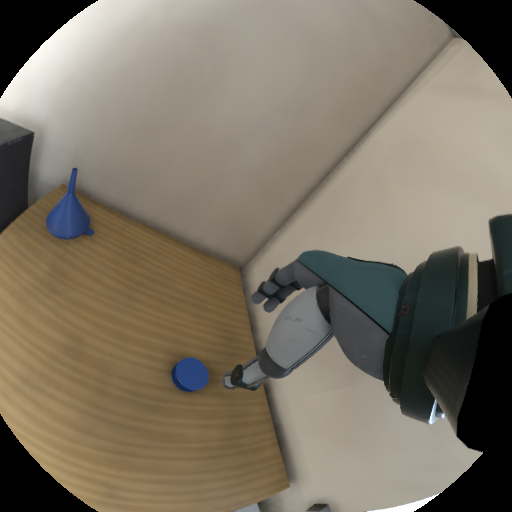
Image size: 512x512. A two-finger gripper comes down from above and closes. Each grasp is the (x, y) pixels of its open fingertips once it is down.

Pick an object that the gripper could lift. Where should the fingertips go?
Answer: [[60, 196], [77, 178]]

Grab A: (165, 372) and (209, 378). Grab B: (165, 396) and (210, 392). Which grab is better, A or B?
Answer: A

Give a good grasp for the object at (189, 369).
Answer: [[175, 356], [201, 394]]

